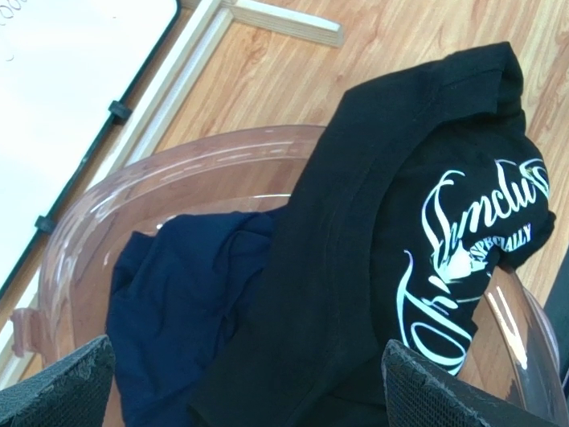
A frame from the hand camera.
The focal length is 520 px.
Query: In this picture, the plain dark navy garment seen at column 174, row 308 is left of the gripper or right?
Result: left
Query: Looking down the gripper's axis, how far ahead of the tips is the plain dark navy garment seen at column 174, row 308 (millimetres)?
Result: about 201 millimeters
